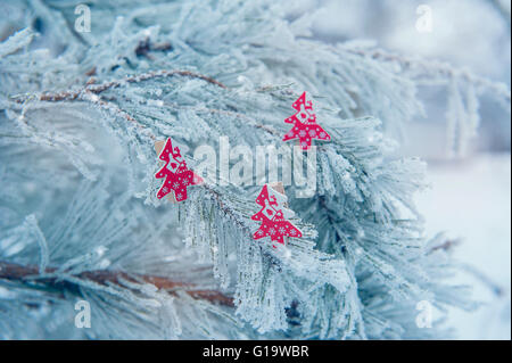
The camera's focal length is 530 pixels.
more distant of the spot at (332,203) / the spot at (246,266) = the spot at (332,203)
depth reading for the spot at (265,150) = 13 inches
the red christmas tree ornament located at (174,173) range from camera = 11 inches
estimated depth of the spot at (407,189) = 13 inches
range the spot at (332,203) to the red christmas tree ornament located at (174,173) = 4 inches
